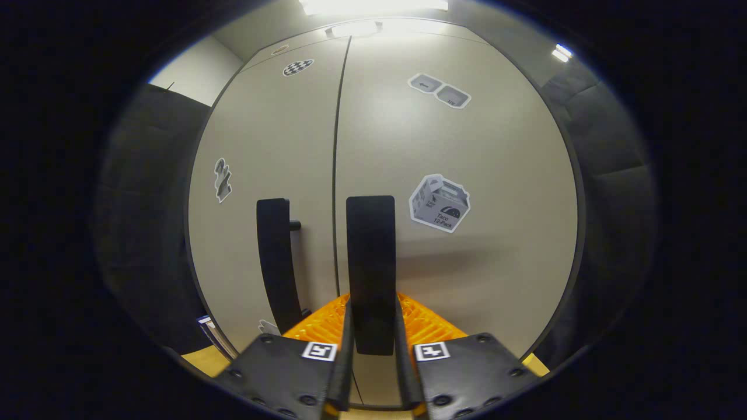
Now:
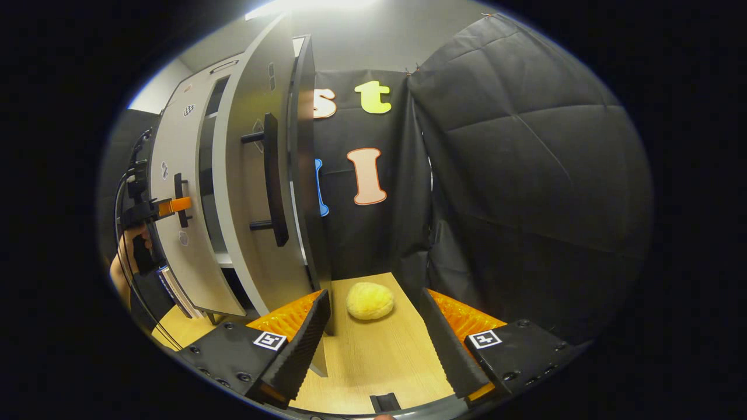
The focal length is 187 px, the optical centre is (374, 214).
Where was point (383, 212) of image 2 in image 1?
hidden
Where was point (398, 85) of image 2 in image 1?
hidden
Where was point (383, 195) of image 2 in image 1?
hidden
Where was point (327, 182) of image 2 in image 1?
hidden
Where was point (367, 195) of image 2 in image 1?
hidden
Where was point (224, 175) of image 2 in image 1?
moved
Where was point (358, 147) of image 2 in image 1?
hidden
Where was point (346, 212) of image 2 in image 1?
hidden
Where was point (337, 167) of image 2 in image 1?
hidden
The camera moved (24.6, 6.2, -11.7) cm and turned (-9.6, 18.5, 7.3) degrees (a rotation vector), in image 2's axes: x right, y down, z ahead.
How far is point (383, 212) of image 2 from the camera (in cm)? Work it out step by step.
Same point in image 1: hidden, so can't triangulate
Depth by eye ≈ 105.2 cm
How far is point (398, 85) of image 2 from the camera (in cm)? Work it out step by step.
Same point in image 1: hidden, so can't triangulate
Depth by eye ≈ 98.3 cm
